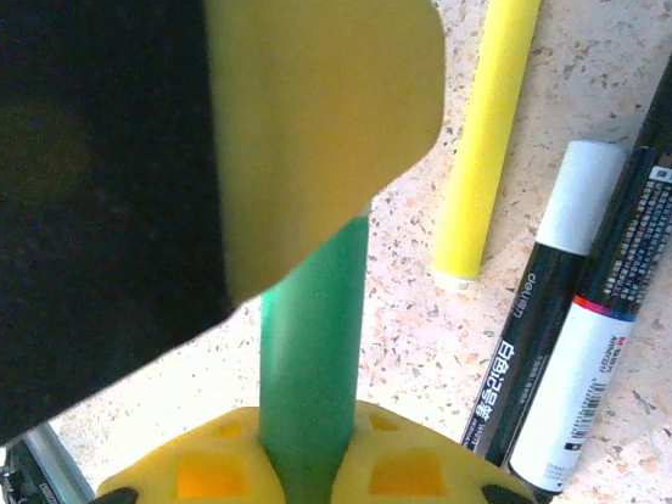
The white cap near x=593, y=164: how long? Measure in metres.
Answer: 0.031 m
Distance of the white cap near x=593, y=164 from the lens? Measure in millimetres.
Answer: 130 mm
